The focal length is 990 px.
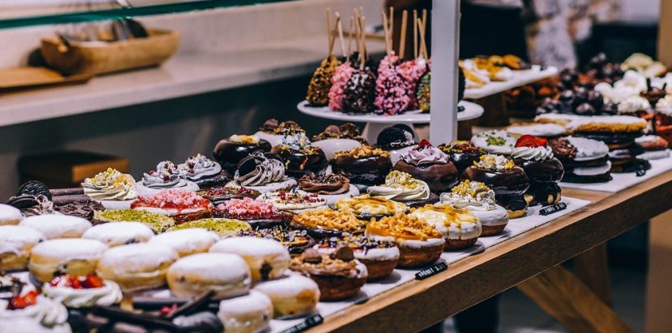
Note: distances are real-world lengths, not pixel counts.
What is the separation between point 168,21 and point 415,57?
227 cm

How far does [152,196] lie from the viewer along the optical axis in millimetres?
2238

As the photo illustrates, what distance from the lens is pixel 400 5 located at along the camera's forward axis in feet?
17.5

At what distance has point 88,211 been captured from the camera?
7.08 ft

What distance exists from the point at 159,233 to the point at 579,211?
44.3 inches

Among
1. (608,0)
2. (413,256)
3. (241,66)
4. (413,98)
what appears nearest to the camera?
(413,256)

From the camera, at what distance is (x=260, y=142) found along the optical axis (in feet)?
8.81

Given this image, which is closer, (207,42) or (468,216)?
(468,216)

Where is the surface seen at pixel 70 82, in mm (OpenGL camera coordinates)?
(-1190, 376, -4441)

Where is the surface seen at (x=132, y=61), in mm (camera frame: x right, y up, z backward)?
(-972, 502, -4720)

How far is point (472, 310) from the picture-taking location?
4.45 m

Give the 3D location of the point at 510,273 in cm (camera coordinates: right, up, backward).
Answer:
(39, -24, -221)

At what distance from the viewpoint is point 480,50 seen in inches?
208

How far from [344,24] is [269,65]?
4.46 ft

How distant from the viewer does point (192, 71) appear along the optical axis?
16.1 ft

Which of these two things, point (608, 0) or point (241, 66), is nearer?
point (241, 66)

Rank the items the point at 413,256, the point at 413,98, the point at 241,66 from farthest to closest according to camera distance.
1. the point at 241,66
2. the point at 413,98
3. the point at 413,256

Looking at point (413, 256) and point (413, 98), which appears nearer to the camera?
point (413, 256)

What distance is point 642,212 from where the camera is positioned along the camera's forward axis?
2777 millimetres

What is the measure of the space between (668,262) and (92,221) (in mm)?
2789

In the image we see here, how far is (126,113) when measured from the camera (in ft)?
15.7

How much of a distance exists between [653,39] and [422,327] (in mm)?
4842

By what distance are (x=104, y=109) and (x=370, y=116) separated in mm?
1900
